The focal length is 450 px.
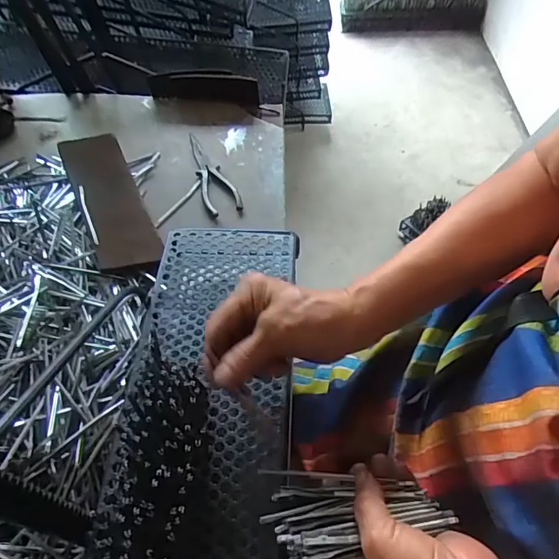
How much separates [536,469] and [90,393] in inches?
15.21

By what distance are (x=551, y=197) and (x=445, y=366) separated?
0.160 meters

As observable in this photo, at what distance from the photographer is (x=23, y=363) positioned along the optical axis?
0.436 meters

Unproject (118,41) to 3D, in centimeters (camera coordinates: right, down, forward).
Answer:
(-34.4, -50.9, 95.7)

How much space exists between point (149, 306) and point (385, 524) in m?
0.292

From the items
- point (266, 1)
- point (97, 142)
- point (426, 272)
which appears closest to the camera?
point (426, 272)

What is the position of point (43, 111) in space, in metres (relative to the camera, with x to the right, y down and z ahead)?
(-0.402, -0.286, 0.762)

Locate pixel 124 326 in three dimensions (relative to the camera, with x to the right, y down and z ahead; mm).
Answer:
(-179, 55, 519)

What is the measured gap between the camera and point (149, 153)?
696 mm

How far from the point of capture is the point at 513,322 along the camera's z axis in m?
0.316

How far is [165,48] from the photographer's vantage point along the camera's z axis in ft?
3.073

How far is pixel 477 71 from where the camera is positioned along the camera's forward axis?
1733mm

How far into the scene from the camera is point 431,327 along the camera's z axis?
42.9cm

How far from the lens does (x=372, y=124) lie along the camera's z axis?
61.91 inches

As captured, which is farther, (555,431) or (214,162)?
(214,162)

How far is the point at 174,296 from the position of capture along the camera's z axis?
1.510 feet

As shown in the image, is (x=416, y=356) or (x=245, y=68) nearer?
(x=416, y=356)

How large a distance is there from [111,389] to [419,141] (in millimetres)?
1365

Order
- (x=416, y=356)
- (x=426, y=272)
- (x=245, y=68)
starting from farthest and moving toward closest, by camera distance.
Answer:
1. (x=245, y=68)
2. (x=416, y=356)
3. (x=426, y=272)

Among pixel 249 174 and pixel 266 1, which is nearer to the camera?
pixel 249 174

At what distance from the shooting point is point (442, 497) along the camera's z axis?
1.149ft

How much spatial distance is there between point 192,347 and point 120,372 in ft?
0.316

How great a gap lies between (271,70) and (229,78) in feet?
0.677
